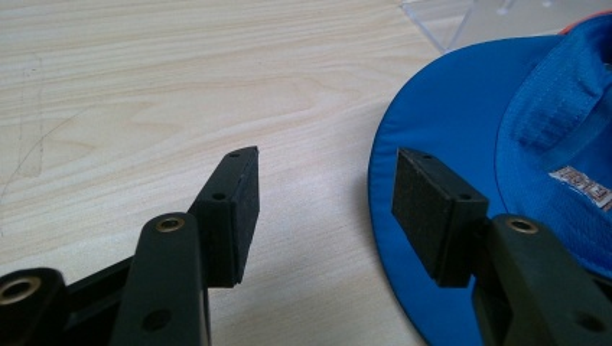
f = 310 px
Along the camera's viewing axis, the point at <497, 153> is 15.4 cm out.
Along the camera's viewing axis, the point at <250, 110> is 17.5 cm out.
Along the camera's viewing axis, the point at <495, 111> is 15.2 cm out.
Along the camera's viewing axis, the point at <465, 199> is 7.3 cm out.
